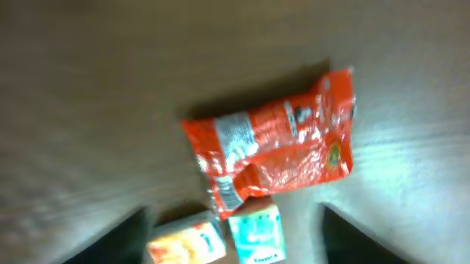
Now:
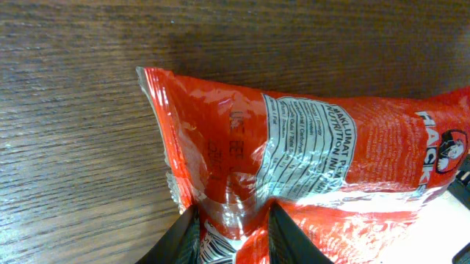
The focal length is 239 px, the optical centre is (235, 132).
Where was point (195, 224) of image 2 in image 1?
on the gripper
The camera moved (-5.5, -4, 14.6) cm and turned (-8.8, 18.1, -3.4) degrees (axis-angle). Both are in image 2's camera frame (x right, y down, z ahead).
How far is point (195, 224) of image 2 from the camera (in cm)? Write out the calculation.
Match in image 1: it moves with the camera, so can't triangulate
Depth by eye ≈ 8.3 cm
